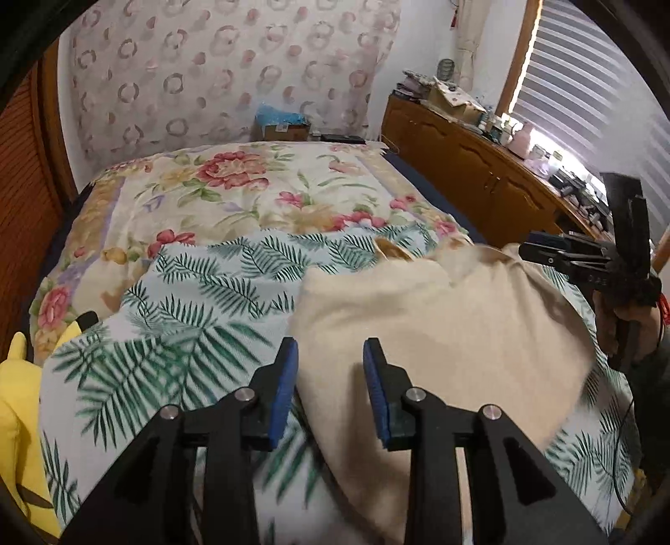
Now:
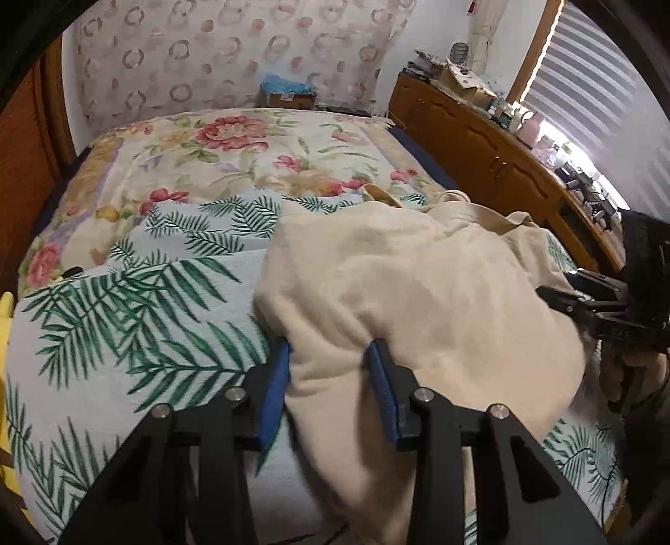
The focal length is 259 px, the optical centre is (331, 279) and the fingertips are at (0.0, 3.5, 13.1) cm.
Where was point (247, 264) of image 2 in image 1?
[277, 327]
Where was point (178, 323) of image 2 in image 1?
[221, 386]
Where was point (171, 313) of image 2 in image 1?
[213, 377]
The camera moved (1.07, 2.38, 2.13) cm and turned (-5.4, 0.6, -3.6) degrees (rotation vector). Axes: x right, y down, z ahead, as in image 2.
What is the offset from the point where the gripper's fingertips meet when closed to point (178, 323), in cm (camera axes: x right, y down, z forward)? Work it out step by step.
In image 1: (221, 386)
Lens distortion: too large to triangulate
Estimated depth ≈ 12.2 cm
Right of the camera ≈ -8.4 cm
Down from the camera ≈ 2.4 cm
Offset = (right, down, depth) - fingertips = (-8.4, 2.4, 12.2) - (0.0, 3.5, 13.1) = (-8.4, -1.1, -0.9) cm
Would the fingertips close on that exact spot? no
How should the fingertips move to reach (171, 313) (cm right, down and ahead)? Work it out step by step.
In image 1: (213, 377)
Lens distortion: too large to triangulate
Estimated depth ≈ 12.3 cm
Right of the camera ≈ -8.9 cm
Down from the camera ≈ 1.9 cm
Offset = (right, down, depth) - fingertips = (-8.9, 1.9, 12.3) - (0.0, 3.5, 13.1) = (-8.9, -1.6, -0.8) cm
Would the fingertips close on that exact spot? no
